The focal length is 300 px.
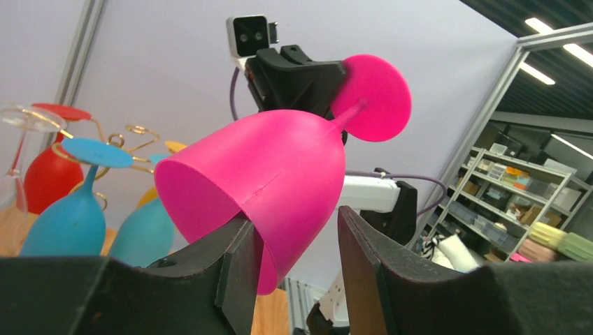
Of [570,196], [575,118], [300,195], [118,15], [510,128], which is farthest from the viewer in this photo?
[510,128]

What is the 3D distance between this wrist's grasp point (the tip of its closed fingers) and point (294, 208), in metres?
0.009

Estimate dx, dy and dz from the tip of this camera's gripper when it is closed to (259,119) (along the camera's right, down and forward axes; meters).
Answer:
(-0.023, -0.047, 0.021)

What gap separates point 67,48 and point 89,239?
1.886 ft

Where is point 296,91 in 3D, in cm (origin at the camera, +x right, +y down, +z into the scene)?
(-0.5, -7.3, 28.0)

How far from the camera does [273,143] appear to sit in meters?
0.154

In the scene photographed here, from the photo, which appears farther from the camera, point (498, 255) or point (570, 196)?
point (498, 255)

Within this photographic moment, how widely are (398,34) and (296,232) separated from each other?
2.569ft

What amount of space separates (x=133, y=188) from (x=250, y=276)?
2.774ft

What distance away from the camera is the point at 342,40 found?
77.0cm

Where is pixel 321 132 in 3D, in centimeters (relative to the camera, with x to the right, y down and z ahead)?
(1.1, -2.2, 17.4)

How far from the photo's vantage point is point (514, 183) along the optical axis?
4.049 meters

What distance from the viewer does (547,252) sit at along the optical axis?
3253 millimetres

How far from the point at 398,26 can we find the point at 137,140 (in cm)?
74.8

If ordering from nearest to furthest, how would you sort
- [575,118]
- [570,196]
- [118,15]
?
[118,15], [570,196], [575,118]

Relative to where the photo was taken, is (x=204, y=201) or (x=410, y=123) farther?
(x=410, y=123)

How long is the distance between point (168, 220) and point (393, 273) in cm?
43.7

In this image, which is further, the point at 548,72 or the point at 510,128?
the point at 510,128

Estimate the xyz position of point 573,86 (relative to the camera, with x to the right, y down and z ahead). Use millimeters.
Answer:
(3035, -936, 3327)

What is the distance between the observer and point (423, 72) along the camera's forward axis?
80.9 cm

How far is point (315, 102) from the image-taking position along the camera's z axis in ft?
0.858

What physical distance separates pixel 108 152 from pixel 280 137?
310mm

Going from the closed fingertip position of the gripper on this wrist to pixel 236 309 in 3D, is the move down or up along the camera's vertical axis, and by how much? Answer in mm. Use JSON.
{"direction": "down", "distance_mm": 22}

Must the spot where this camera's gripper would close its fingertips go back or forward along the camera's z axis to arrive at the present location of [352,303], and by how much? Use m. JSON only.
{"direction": "back", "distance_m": 0.046}

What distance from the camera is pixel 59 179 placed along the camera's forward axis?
47.7 centimetres

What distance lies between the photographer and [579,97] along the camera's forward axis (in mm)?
3424

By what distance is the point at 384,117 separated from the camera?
0.767 ft
